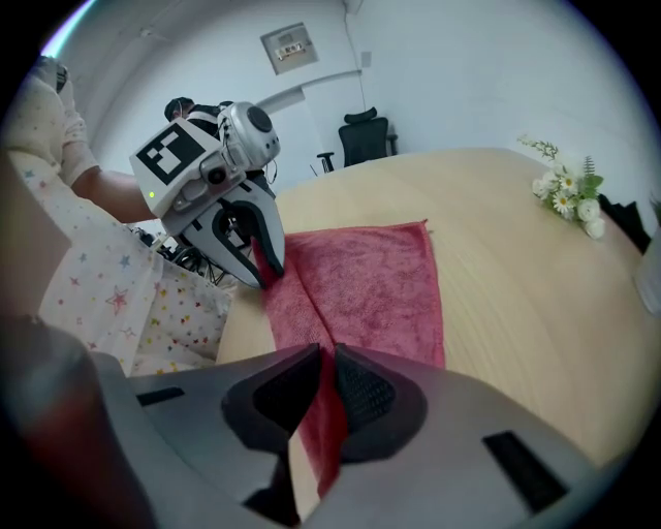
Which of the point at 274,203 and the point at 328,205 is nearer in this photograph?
the point at 274,203

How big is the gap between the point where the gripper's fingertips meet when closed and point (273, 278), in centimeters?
9.1

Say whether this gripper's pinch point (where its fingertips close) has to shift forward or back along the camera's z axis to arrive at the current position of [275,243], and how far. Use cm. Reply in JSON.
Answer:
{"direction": "forward", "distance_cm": 5.2}

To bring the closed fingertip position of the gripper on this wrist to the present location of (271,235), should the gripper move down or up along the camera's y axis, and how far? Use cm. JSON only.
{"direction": "up", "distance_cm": 8.8}

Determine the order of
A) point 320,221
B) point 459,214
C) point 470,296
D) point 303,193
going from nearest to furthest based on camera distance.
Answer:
point 470,296, point 459,214, point 320,221, point 303,193

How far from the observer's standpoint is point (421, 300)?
119 mm

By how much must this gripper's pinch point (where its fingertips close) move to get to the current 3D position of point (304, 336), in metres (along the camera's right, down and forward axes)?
(-0.014, 0.005, 0.020)

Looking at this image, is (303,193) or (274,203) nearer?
(274,203)

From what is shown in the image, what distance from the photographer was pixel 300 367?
8.1cm

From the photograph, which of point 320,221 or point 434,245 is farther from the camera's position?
point 320,221

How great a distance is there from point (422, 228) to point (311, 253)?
13.8 cm

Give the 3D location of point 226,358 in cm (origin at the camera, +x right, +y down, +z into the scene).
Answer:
(-10.6, 9.3, 13.2)

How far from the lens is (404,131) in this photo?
3.416ft

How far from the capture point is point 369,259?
16.3cm

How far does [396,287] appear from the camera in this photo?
13.8 centimetres

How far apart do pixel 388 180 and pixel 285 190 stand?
303 mm

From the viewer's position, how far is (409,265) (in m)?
0.145

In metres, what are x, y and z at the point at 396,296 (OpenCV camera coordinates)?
(0.061, 0.025, 0.134)

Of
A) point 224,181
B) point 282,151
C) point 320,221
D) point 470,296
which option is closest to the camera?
point 470,296

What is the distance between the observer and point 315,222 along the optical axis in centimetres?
25.1

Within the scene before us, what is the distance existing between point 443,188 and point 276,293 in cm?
31.4

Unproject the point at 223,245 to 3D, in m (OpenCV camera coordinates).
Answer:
(-0.104, -0.023, 0.137)

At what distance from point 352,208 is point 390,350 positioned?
21.6 centimetres

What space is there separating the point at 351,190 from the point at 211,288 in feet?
1.046

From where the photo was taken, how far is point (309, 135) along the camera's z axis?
1.416m

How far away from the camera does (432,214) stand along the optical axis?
0.610 ft

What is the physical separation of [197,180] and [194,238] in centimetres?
5.9
